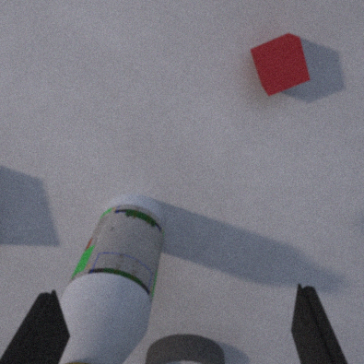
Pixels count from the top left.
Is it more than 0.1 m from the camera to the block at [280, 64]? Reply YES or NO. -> YES
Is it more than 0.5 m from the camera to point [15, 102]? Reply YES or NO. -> NO
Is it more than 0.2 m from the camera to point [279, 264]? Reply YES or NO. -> YES
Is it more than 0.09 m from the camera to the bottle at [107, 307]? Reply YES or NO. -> YES
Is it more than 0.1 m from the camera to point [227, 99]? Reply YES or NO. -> YES
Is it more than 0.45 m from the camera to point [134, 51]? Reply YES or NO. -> NO
